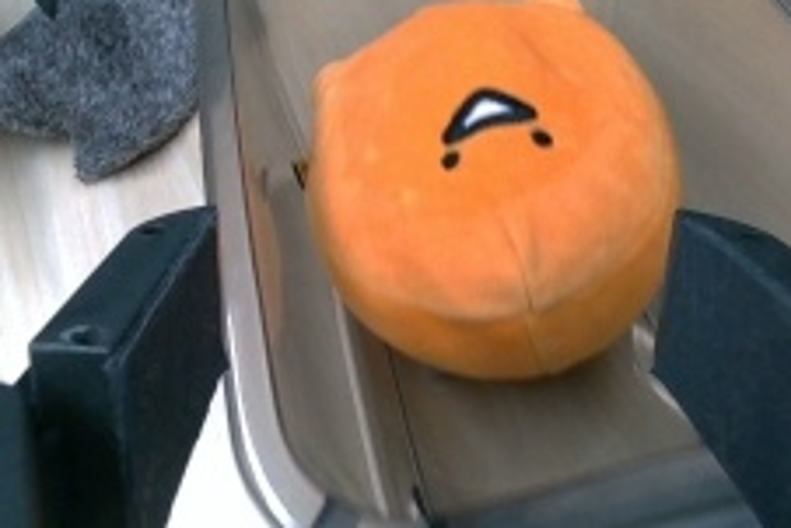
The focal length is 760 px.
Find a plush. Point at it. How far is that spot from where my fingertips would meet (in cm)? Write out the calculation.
Where the fingertips would meet: pixel (427, 247), depth ≈ 11.2 cm
Plush: pixel (495, 173), depth ≈ 20.7 cm
Forward = object depth - fingertip depth = 20.7 - 11.2 = 9.5 cm
Right of the fingertips ≈ 2.6 cm
Down from the fingertips ≈ -1.5 cm
Straight-line distance = √(forward² + right² + down²) = √(9.5² + 2.6² + (-1.5)²) = 10.0 cm
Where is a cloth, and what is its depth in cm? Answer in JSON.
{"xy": [85, 75], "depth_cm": 37.8}
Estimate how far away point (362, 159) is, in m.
0.23
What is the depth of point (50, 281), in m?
0.34
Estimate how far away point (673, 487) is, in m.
0.14
